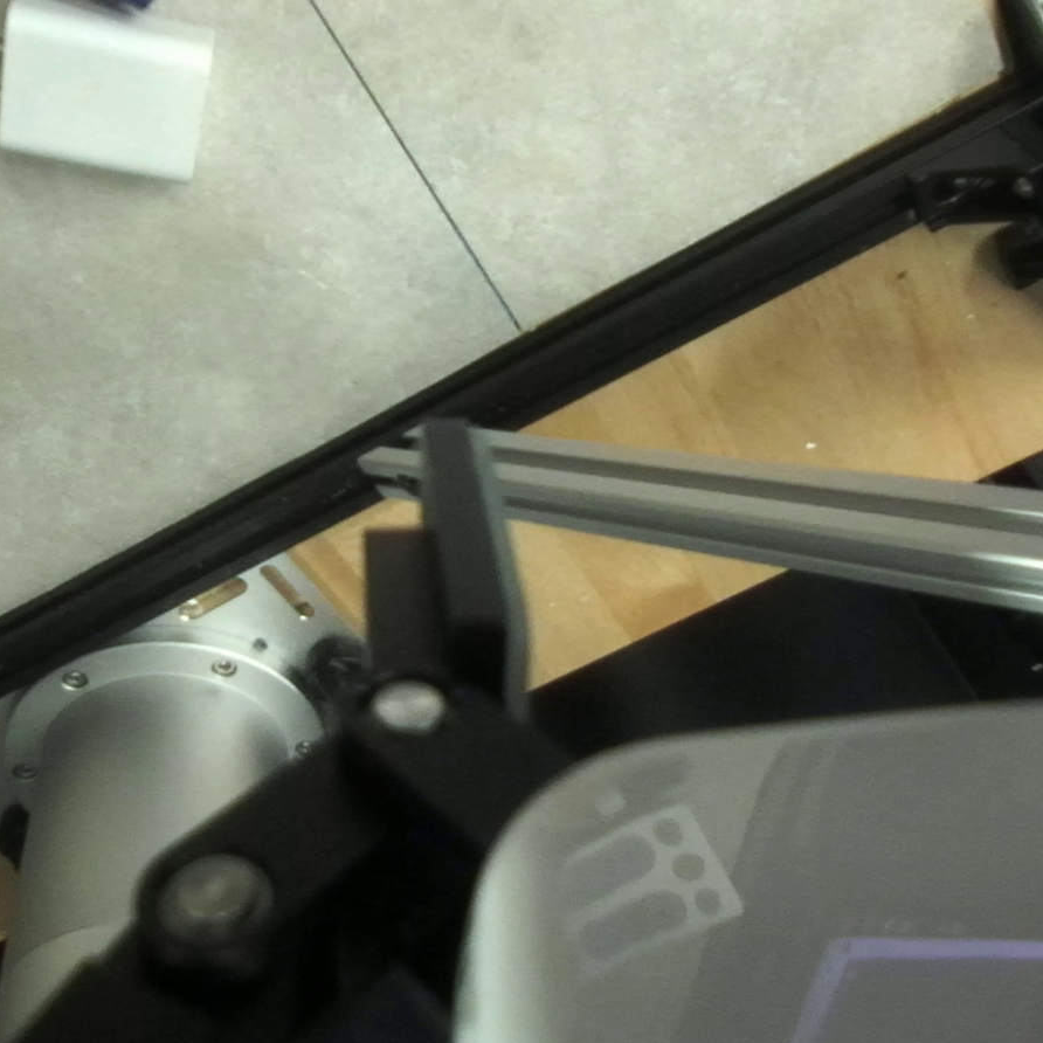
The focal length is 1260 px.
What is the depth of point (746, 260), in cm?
38.0
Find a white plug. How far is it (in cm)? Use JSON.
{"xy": [97, 90], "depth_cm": 32.5}
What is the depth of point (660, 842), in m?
0.07
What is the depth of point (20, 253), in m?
0.38
